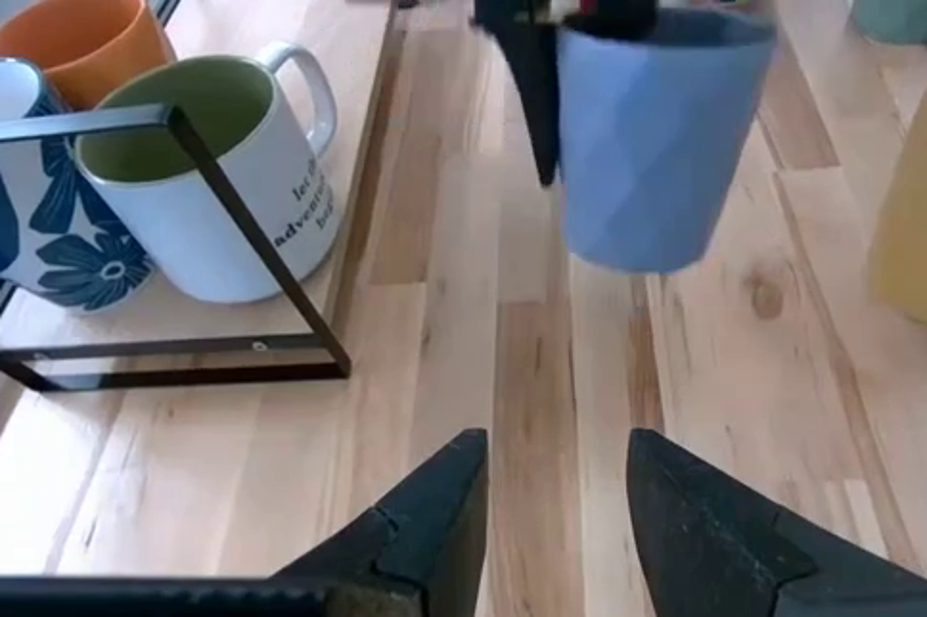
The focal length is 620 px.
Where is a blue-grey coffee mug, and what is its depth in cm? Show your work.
Location: (661, 133)
Edges: (558, 140), (744, 140)
Size in the image = 744 - 558 = 186 px
True size ~ 7.6 cm
Depth = focal length * true size / size in the image = 620 * 7.6 / 186 = 25.3 cm
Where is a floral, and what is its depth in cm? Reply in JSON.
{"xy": [8, 173], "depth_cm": 26.0}
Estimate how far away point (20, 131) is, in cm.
21.0
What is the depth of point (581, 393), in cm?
32.9
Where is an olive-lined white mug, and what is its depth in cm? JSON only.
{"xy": [177, 234], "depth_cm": 27.3}
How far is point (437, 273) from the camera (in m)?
0.388
